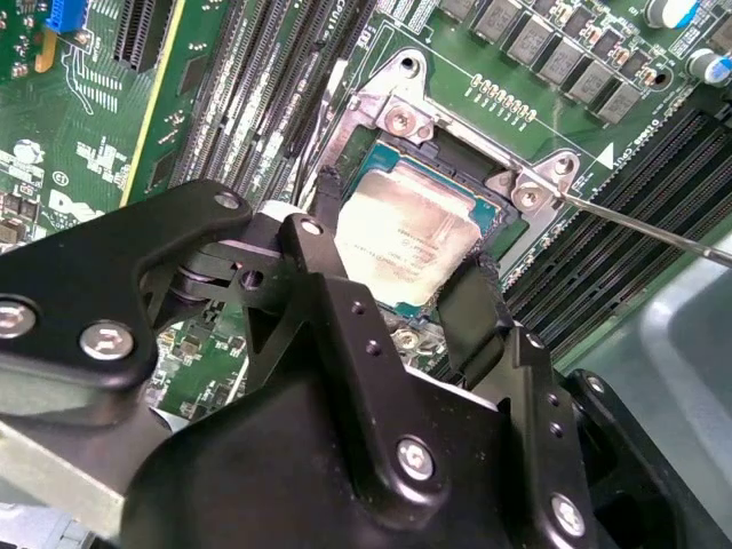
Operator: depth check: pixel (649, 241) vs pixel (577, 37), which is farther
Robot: Pixel (649, 241).
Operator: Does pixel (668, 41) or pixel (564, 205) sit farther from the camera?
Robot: Pixel (564, 205).
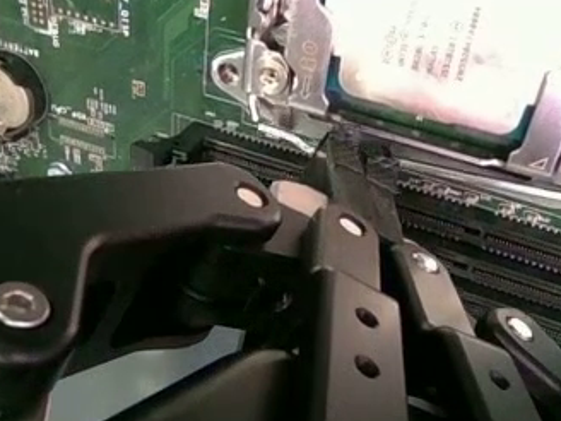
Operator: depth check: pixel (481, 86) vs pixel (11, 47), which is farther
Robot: Pixel (11, 47).
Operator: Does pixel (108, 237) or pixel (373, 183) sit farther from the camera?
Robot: Pixel (373, 183).
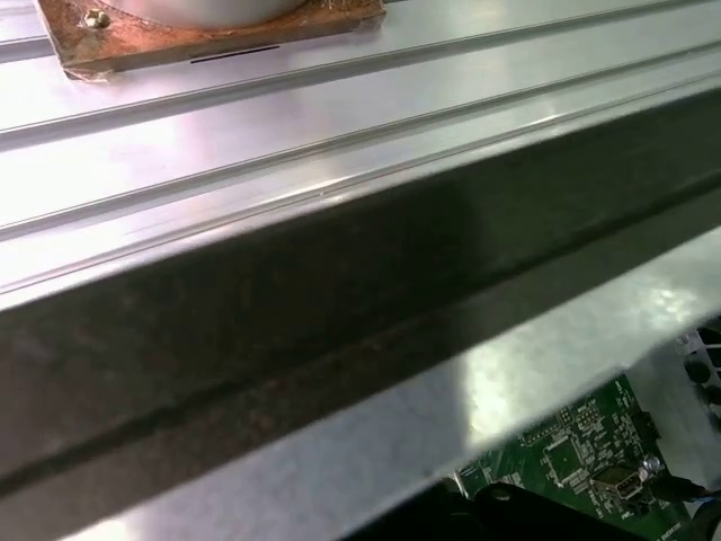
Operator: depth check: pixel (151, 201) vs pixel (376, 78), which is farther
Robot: Pixel (376, 78).
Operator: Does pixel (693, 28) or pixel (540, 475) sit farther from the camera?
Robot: Pixel (693, 28).
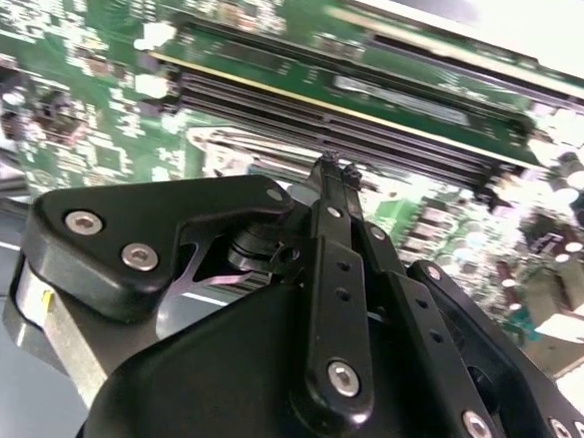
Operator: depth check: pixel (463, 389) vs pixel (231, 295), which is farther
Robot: Pixel (231, 295).
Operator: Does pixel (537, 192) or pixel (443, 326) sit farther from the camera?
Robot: Pixel (537, 192).
